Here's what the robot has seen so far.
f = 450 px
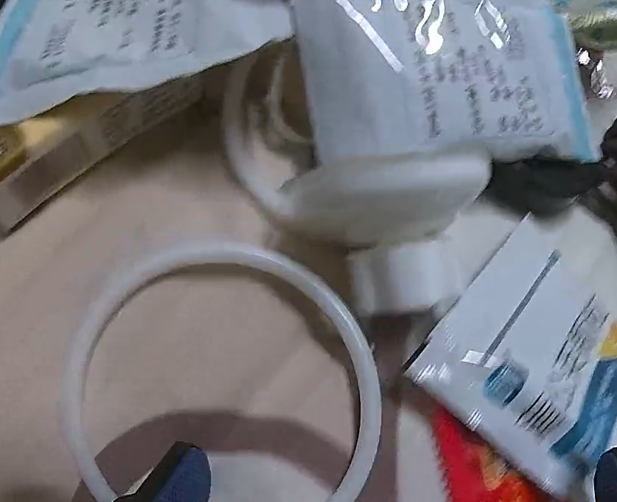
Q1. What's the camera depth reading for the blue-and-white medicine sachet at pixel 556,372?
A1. 10.8 centimetres

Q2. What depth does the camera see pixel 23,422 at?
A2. 9.6 centimetres

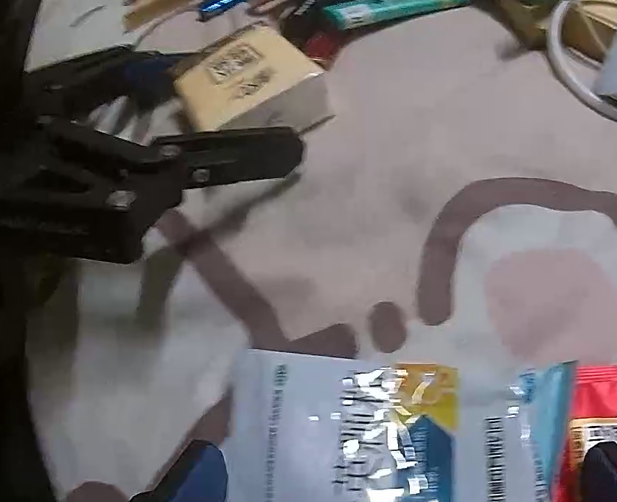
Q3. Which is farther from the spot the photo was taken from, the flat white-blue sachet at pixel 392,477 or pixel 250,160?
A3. pixel 250,160

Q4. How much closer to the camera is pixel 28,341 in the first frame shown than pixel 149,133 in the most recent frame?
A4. 11.6 centimetres

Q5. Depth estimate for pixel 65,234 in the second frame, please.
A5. 12.5 centimetres

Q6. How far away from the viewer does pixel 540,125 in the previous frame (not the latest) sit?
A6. 12.8 centimetres

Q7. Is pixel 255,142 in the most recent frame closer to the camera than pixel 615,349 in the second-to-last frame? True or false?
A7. false

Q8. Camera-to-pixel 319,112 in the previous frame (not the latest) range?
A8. 12.7 centimetres

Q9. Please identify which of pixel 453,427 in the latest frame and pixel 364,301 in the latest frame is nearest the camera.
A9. pixel 453,427 in the latest frame

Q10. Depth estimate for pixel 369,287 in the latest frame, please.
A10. 14.4 centimetres

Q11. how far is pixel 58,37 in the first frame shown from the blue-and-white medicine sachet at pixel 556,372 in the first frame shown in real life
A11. 17.4 centimetres

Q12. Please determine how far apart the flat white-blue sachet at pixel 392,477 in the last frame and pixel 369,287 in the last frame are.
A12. 6.1 centimetres

